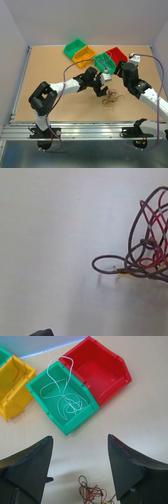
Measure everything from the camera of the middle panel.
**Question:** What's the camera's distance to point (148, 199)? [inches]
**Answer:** 9.8 inches

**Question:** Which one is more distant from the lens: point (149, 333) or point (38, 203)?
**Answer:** point (38, 203)

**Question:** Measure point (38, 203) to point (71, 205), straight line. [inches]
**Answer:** 0.9 inches

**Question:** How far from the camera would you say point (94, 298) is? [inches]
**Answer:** 9.3 inches

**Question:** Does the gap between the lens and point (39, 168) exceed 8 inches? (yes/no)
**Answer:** yes

